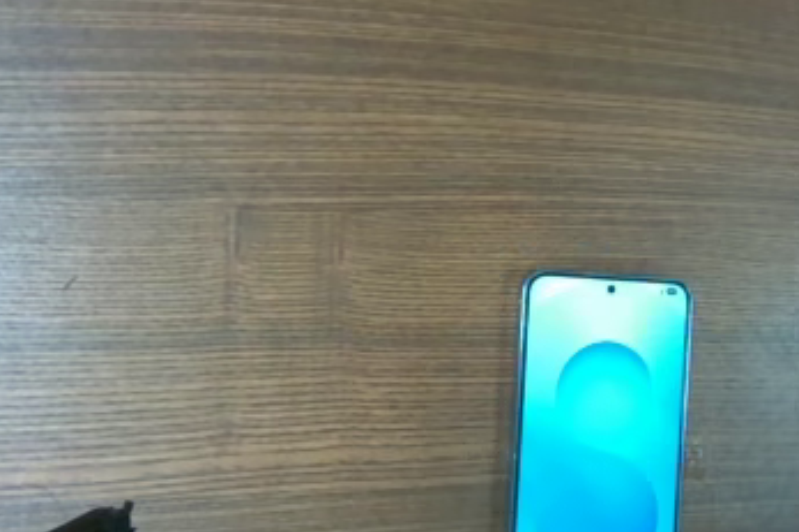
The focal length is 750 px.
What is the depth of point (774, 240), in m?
0.324
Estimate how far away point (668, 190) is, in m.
0.310
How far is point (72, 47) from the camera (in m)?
0.251
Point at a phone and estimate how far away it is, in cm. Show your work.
Pixel: (604, 323)
Endpoints: (517, 459), (681, 468)
Size in pixels = √((681 − 517)² + (468 − 459)²) = 164 px
Physical size ≈ 6.8 cm
Distance from the camera = focal length × physical size / size in pixels = 750 × 6.8 / 164 = 31.1 cm
